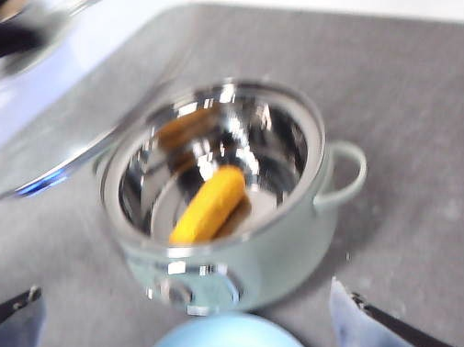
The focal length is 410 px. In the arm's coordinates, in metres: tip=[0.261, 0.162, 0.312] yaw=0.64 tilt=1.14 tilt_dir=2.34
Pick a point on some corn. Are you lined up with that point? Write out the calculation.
Corn: at (209, 204)
Going straight down, the gripper lands: below the image
Error right in the image ≈ -0.034 m
Error up in the image ≈ 0.247 m
Image right, in the arm's axes = (cos(yaw), sin(yaw)) = (cos(0.64), sin(0.64)) = (0.802, 0.597)
Image up, in the arm's axes = (-sin(yaw), cos(yaw)) = (-0.597, 0.802)
Move = error right × image right + error up × image up = -0.034 × (0.802, 0.597) + 0.247 × (-0.597, 0.802) = (-0.175, 0.178) m
Target = tip + move = (0.261, 0.162) + (-0.175, 0.178) = (0.086, 0.340) m
Distance to move = √((-0.175)² + 0.178²) = 0.250 m
Lined up (within 0.02 m)? 0.250 ≥ 0.02, so no
